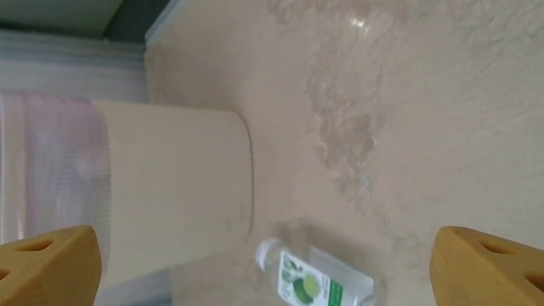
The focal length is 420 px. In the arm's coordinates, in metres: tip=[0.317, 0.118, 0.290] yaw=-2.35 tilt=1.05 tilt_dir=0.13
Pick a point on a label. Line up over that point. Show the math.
Label: at (305, 287)
Spot straight below the gripper: right of the picture
Gap right in the picture ≈ -0.261 m
Gap up in the picture ≈ -0.131 m
Picture right, in the arm's axes = (cos(yaw), sin(yaw)) = (cos(-2.35), sin(-2.35)) = (-0.703, -0.711)
Picture up, in the arm's axes = (-sin(yaw), cos(yaw)) = (0.711, -0.703)
Move = gap right * picture right + gap up * picture up = -0.261 * (-0.703, -0.711) + (-0.131) * (0.711, -0.703) = (0.090, 0.278) m
Target = tip + move = (0.317, 0.118) + (0.090, 0.278) = (0.407, 0.396) m
Length of the move = sqrt(0.090^2 + 0.278^2) = 0.292 m
Lined up to begin with (within 0.02 m)? 0.292 >= 0.02, so no
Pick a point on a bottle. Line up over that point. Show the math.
Bottle: at (336, 295)
Spot straight below the gripper: right of the picture
Gap right in the picture ≈ -0.216 m
Gap up in the picture ≈ -0.127 m
Picture right, in the arm's axes = (cos(yaw), sin(yaw)) = (cos(-2.35), sin(-2.35)) = (-0.703, -0.711)
Picture up, in the arm's axes = (-sin(yaw), cos(yaw)) = (0.711, -0.703)
Move = gap right * picture right + gap up * picture up = -0.216 * (-0.703, -0.711) + (-0.127) * (0.711, -0.703) = (0.062, 0.243) m
Target = tip + move = (0.317, 0.118) + (0.062, 0.243) = (0.379, 0.361) m
Length of the move = sqrt(0.062^2 + 0.243^2) = 0.251 m
Lined up to begin with (within 0.02 m)? 0.251 >= 0.02, so no
